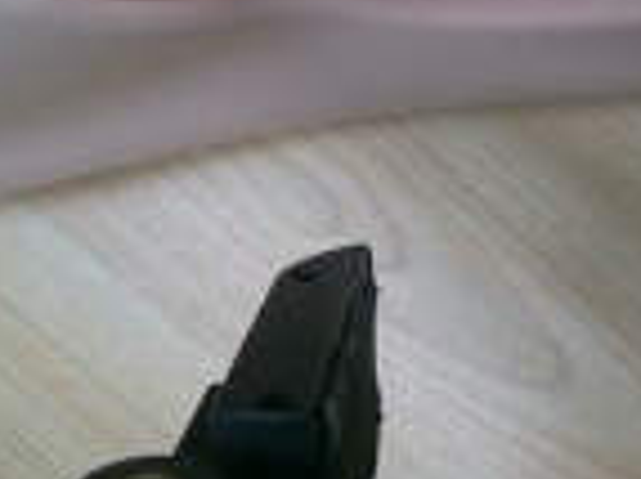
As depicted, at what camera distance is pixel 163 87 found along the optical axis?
0.506ft

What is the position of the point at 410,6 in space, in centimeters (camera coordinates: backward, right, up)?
(-14.6, 1.4, 3.5)

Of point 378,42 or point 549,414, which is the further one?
point 549,414

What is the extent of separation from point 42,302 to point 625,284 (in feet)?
0.376

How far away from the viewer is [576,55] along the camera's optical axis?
14.9 centimetres

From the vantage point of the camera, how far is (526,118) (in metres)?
0.171

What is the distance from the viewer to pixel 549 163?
17.0 cm

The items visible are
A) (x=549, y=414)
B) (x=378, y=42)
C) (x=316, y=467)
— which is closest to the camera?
(x=316, y=467)

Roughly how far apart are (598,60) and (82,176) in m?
0.105

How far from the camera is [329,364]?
0.082 meters

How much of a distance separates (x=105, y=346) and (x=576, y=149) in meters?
0.099

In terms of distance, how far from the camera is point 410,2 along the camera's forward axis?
146mm

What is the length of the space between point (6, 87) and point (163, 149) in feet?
0.125

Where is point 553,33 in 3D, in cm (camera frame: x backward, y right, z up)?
(-14.4, 3.5, 3.1)

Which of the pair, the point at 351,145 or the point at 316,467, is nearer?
the point at 316,467

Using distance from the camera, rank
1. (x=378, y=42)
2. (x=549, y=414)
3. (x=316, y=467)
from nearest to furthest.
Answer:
(x=316, y=467), (x=378, y=42), (x=549, y=414)

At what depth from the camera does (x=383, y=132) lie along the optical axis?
0.180 m

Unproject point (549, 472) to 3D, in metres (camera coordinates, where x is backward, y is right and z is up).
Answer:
(-0.170, 0.041, -0.042)

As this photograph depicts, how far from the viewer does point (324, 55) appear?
0.153 metres

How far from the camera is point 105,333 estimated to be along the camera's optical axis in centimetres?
20.0

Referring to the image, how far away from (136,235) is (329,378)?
123 millimetres
